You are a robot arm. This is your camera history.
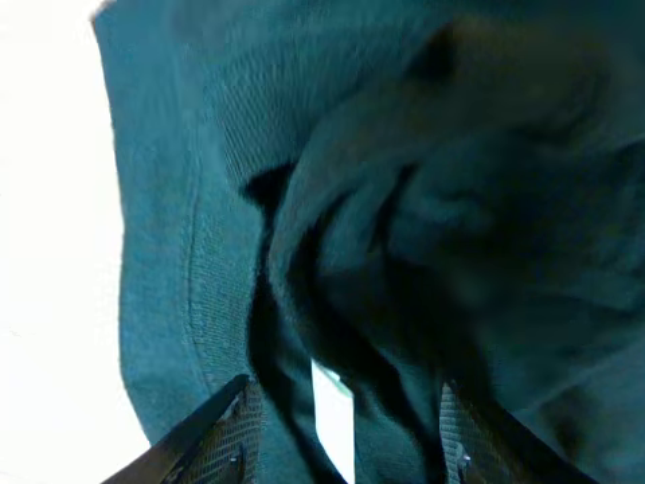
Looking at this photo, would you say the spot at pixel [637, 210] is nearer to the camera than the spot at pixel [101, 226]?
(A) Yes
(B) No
(A)

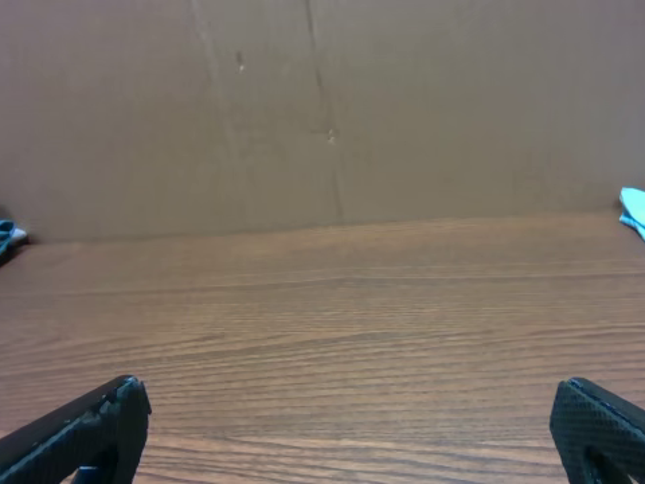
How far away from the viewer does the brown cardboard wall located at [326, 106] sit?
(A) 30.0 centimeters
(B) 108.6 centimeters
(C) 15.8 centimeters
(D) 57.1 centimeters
(D)

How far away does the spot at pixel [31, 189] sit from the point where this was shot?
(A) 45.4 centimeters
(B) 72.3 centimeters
(B)

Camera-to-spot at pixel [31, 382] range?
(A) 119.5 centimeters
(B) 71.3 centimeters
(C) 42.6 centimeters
(C)

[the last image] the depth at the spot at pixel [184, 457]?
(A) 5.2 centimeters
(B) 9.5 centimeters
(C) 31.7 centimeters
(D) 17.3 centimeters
(C)

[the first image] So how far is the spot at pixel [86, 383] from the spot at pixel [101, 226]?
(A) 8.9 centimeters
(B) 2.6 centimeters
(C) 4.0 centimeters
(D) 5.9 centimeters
(A)

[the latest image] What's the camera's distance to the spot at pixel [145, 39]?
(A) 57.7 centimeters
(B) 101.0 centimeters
(A)

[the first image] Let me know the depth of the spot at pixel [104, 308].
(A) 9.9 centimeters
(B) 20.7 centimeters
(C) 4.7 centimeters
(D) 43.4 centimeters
(B)

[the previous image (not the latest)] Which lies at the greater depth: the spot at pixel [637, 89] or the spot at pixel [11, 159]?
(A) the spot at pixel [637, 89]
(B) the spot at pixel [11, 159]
(B)

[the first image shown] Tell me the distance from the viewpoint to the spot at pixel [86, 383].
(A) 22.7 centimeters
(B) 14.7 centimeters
(A)

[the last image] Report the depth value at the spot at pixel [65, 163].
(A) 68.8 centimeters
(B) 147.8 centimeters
(A)

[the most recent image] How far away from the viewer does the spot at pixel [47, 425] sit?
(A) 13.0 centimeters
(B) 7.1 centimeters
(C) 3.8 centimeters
(B)

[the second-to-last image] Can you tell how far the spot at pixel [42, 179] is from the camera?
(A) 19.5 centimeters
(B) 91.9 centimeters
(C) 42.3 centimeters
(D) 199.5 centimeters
(A)

